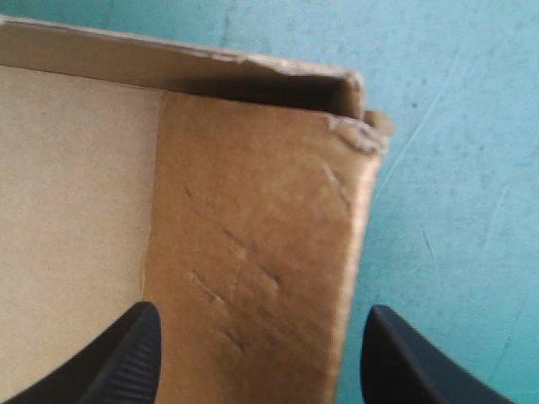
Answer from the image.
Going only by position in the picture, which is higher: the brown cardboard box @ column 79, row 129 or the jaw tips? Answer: the brown cardboard box @ column 79, row 129
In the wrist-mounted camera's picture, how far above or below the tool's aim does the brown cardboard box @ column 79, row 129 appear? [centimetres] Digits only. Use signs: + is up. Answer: 3.7
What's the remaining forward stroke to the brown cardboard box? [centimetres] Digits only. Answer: 8.5
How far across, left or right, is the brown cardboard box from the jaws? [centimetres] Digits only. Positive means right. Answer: -7.0
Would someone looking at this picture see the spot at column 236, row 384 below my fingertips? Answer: yes
